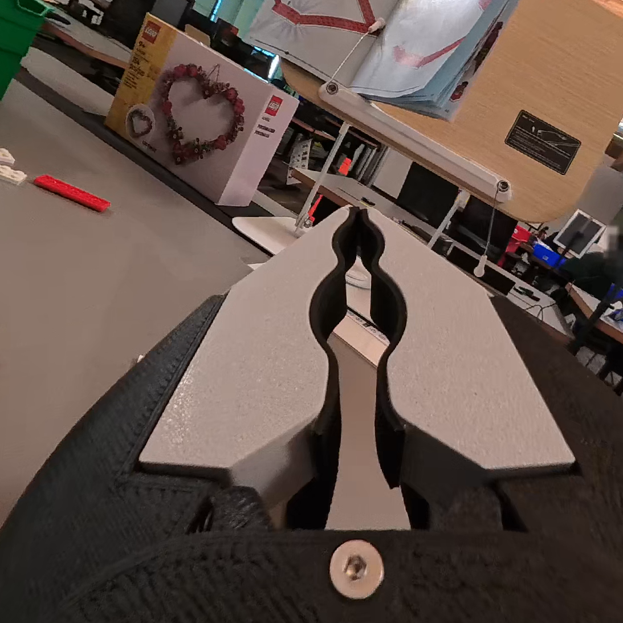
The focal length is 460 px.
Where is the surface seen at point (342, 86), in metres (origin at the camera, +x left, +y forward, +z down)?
(-0.033, 0.418, -0.220)

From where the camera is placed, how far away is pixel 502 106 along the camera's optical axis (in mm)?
418

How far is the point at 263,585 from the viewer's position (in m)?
0.054

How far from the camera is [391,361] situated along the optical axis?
3.21 inches

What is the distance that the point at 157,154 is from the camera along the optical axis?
52.9 cm

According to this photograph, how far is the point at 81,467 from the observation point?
0.237ft

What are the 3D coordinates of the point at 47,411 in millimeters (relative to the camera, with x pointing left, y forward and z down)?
(98, 195, 35)

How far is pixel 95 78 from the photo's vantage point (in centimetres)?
356.2

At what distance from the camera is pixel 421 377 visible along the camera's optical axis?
0.078 meters

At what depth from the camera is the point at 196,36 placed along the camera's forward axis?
438.9cm

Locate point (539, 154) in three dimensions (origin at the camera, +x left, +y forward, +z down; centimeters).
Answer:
(-23.2, 42.0, -15.9)

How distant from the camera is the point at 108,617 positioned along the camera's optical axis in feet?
0.177
